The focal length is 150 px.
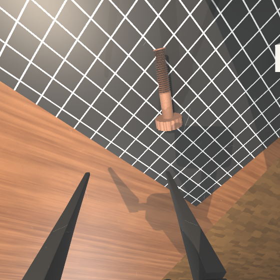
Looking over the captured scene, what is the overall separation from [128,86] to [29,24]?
3.85 inches

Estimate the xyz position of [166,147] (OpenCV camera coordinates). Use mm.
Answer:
(34, 10, 201)

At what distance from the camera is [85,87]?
0.515 ft

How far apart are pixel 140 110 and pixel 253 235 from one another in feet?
8.98

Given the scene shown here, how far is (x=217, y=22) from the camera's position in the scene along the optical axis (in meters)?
0.15

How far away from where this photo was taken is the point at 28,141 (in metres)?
0.17

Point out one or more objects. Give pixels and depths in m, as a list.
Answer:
- bolt [165,96]: 0.152 m

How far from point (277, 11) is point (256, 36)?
2.6 cm

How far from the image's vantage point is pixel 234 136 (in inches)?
8.21

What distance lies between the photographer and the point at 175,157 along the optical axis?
21.0 centimetres

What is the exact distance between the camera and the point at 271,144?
0.22 meters

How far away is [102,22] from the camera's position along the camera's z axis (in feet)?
0.45

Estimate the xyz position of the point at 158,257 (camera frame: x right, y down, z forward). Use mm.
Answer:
(38, 238, 309)

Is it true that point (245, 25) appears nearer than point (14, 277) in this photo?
Yes

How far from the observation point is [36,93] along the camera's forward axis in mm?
153

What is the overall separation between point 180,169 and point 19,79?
0.700ft

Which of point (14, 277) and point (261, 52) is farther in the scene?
point (14, 277)
